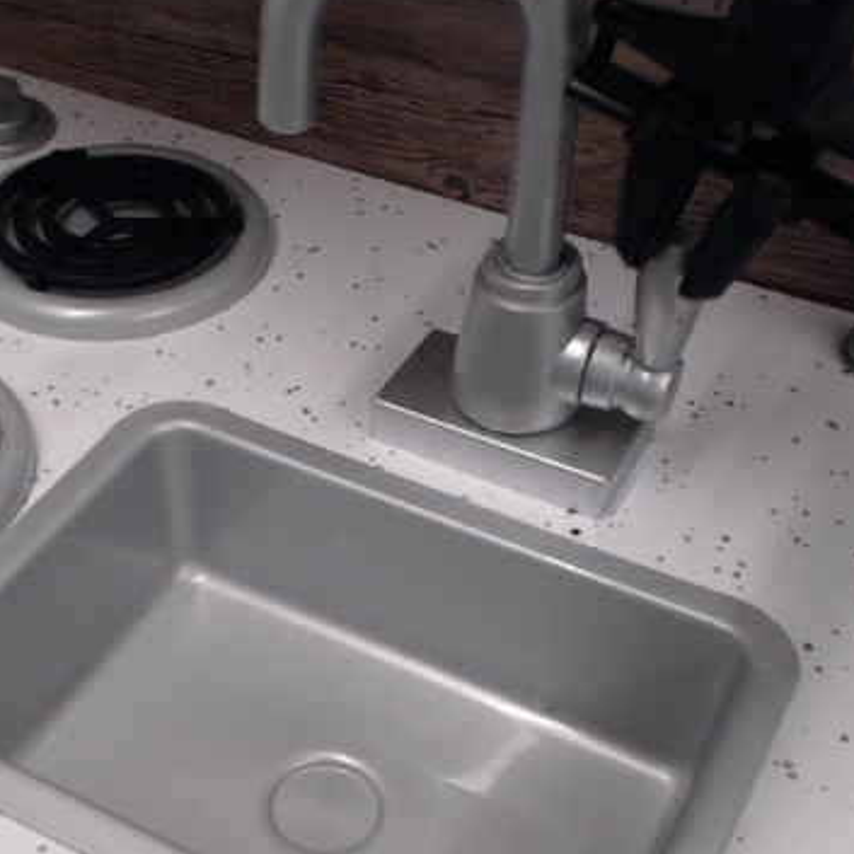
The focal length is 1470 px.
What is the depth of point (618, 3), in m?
0.412
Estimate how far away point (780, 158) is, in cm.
41.1
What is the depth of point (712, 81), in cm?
39.5
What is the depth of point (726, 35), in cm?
38.4
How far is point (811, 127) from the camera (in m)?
0.391
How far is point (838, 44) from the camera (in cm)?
37.6
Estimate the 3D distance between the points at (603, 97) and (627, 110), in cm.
0.8
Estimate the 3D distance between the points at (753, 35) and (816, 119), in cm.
3.0
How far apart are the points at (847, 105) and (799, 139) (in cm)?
2.0
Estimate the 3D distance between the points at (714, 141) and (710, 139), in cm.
0.2
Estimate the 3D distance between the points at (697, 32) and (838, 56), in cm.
4.0
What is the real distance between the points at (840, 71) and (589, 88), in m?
0.069
